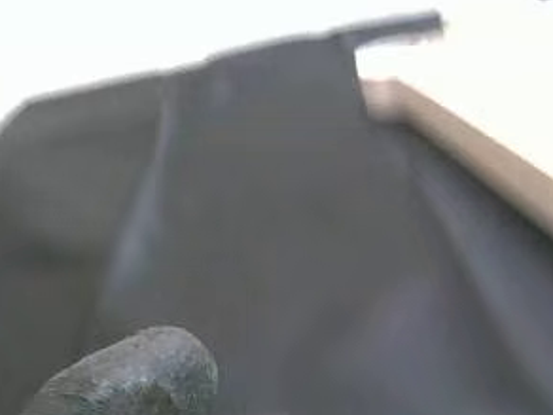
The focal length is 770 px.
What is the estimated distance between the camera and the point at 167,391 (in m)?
0.088

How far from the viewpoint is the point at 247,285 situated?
14.38 inches

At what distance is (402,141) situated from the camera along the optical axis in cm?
47.5

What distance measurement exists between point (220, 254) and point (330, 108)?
0.633ft

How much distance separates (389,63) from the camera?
1.809 ft

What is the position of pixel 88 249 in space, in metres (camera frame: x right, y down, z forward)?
(-0.100, 0.023, 0.441)

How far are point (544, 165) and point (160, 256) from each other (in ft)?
0.650

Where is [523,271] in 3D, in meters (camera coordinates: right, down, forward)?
(0.107, 0.028, 0.322)

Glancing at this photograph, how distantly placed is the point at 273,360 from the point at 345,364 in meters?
0.030

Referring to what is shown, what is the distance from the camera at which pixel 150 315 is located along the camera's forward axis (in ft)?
1.185

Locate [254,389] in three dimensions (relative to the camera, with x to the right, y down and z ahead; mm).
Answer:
(-8, 69, 294)

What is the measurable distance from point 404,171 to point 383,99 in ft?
0.375

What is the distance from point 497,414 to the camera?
25.1 cm

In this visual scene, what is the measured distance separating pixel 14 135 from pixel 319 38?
0.279 m

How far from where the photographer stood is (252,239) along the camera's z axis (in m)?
0.403

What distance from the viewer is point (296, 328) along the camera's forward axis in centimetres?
32.3

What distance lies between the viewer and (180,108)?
0.633 m

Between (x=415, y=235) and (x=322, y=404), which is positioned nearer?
(x=322, y=404)

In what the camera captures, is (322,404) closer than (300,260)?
Yes

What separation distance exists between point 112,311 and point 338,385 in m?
0.131

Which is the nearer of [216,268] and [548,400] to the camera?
[548,400]
